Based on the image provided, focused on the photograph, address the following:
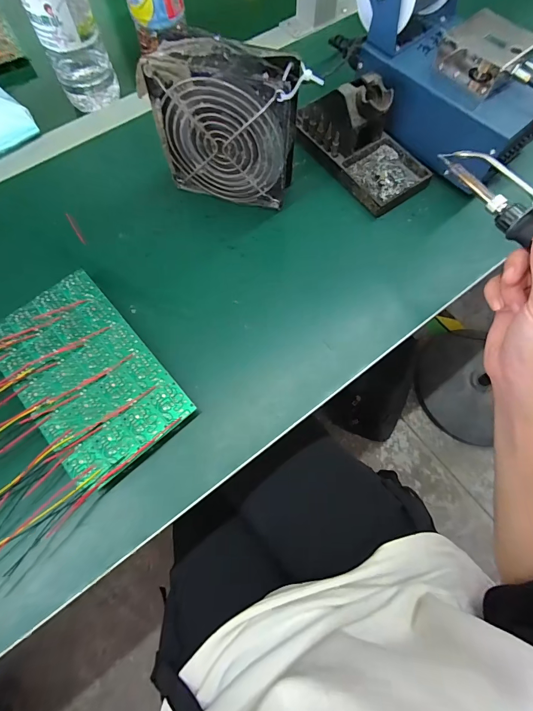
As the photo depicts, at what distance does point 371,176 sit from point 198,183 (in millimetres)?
184

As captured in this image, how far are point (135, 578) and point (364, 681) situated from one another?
883 mm

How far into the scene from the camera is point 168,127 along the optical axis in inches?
11.79

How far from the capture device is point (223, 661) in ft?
1.036

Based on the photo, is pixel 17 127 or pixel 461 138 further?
pixel 17 127

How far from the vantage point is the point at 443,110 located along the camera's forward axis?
328mm

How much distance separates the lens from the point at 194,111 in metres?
0.283

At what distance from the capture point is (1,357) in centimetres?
28.6

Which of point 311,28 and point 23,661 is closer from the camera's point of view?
point 311,28

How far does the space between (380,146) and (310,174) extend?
0.084 meters

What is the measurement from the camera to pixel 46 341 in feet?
0.958

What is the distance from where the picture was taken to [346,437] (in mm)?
1032

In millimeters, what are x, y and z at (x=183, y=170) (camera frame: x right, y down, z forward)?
(-83, -184, 340)

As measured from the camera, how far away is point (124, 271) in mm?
329

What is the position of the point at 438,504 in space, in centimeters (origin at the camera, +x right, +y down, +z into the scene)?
(47.6, 41.2, 94.0)

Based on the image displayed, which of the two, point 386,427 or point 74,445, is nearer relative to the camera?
point 74,445

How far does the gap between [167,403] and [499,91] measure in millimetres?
411

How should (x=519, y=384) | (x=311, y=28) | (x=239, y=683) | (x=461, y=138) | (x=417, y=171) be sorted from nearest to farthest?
1. (x=519, y=384)
2. (x=239, y=683)
3. (x=461, y=138)
4. (x=417, y=171)
5. (x=311, y=28)

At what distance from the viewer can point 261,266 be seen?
0.379m

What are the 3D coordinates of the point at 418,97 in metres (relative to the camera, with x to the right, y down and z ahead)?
(0.150, -0.254, 0.335)

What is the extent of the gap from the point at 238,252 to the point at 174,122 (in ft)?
0.412

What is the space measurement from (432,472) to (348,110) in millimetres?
951

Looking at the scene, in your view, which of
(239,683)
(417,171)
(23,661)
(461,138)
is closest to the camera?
(239,683)
